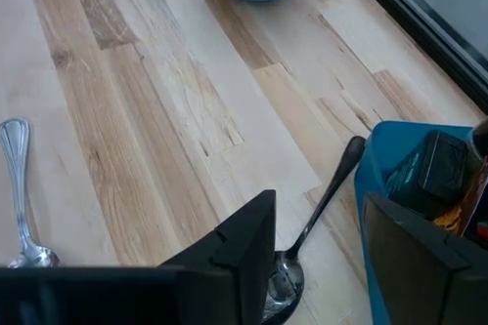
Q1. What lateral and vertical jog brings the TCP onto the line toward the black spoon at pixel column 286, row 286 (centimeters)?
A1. 1.5 cm left and 11.5 cm down to line up with the black spoon at pixel column 286, row 286.

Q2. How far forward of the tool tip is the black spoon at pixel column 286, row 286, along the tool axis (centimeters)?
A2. It's 8.3 cm.

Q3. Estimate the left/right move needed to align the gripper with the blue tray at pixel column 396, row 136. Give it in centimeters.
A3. About 7.7 cm right.

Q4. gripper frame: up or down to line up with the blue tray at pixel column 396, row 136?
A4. In gripper coordinates, pointing straight at the blue tray at pixel column 396, row 136 requires the gripper to move down.

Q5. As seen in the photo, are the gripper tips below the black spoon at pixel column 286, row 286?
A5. No.

